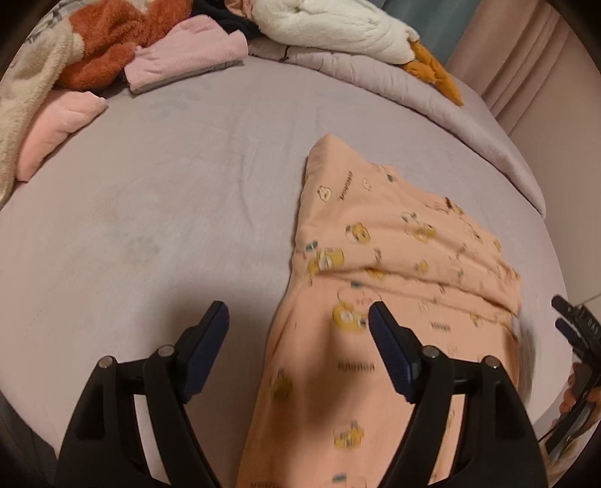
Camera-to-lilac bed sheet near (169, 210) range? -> 17.6 centimeters
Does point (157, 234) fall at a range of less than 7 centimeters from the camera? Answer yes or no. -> No
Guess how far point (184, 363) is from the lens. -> 6.5 centimeters
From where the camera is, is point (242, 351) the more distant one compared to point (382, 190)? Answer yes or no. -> No
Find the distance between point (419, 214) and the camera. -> 23.4 centimeters
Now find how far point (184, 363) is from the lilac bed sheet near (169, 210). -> 15.2 centimeters
